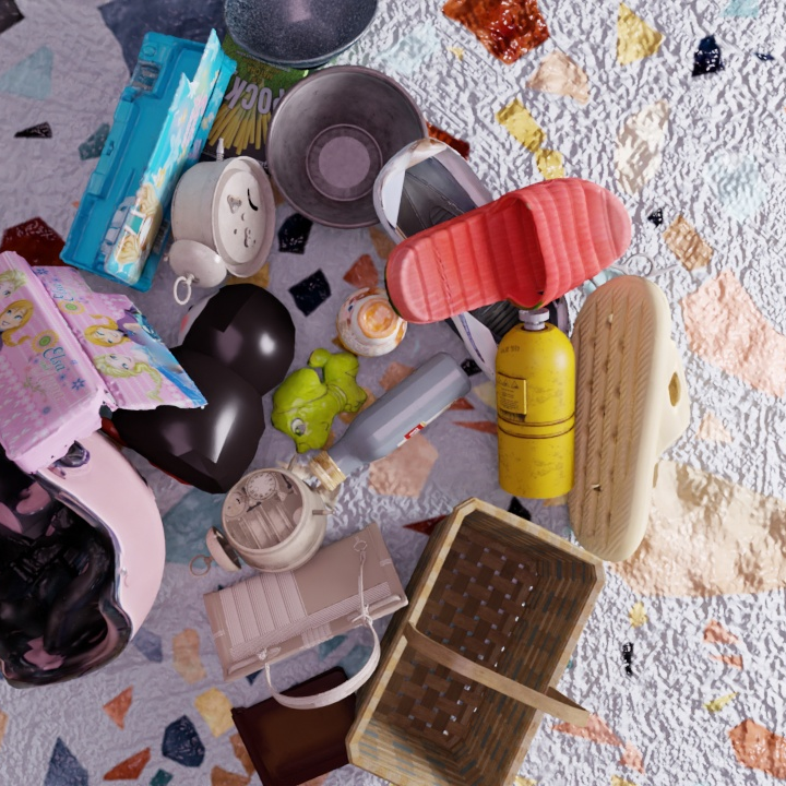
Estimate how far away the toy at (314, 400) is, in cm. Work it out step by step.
Edge pixels: (356, 357), (284, 434)
Physical size parallel to the image plane ≈ 9.8 cm
Size in pixels = √((356 - 284)² + (434 - 357)²) = 105 px
Focal length ≈ 1000 px
Depth = focal length · physical size / size in pixels = 1000 · 9.8 / 105 = 93.3 cm
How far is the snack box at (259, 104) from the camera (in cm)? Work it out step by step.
Edge pixels: (255, 58), (210, 155)
Physical size parallel to the image plane ≈ 10.0 cm
Size in pixels = √((255 - 210)² + (155 - 58)²) = 107 px
Depth = focal length · physical size / size in pixels = 1000 · 10.0 / 107 = 93.5 cm
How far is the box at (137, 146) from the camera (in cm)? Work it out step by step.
Edge pixels: (212, 31), (113, 281)
Physical size parallel to the image plane ≈ 23.7 cm
Size in pixels = √((212 - 113)² + (281 - 31)²) = 269 px
Depth = focal length · physical size / size in pixels = 1000 · 23.7 / 269 = 88.1 cm
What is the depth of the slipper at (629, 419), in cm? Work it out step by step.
Edge pixels: (633, 275), (628, 558)
Physical size parallel to the image plane ≈ 25.9 cm
Size in pixels = √((633 - 628)² + (558 - 275)²) = 283 px
Depth = focal length · physical size / size in pixels = 1000 · 25.9 / 283 = 91.5 cm
